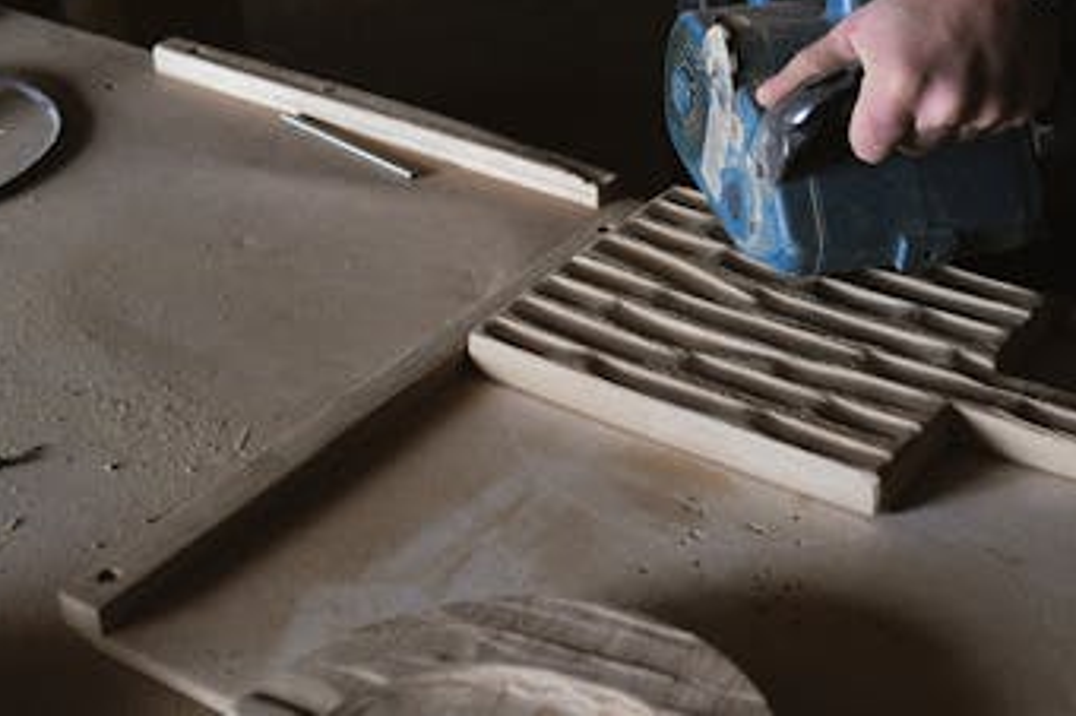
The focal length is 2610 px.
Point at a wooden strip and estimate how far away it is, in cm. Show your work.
Pixel: (270, 470)
Edge pixels: (74, 622), (606, 217)
Span in the image = sqrt((606 - 74)^2 + (622 - 217)^2) = 669 px
True span: about 32.1 cm
Depth = focal length * true span / span in the image = 2610 * 32.1 / 669 = 125.2 cm
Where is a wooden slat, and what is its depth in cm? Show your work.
Pixel: (384, 121)
Edge pixels: (153, 49), (609, 191)
Span in the image = sqrt((609 - 153)^2 + (191 - 49)^2) = 478 px
True span: about 29.1 cm
Depth = focal length * true span / span in the image = 2610 * 29.1 / 478 = 158.9 cm
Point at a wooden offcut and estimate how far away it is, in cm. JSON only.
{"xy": [783, 362], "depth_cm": 134.1}
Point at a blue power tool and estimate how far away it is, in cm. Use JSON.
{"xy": [808, 140], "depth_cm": 132.6}
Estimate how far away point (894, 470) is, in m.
1.268
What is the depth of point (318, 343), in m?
1.394
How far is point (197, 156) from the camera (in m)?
1.580
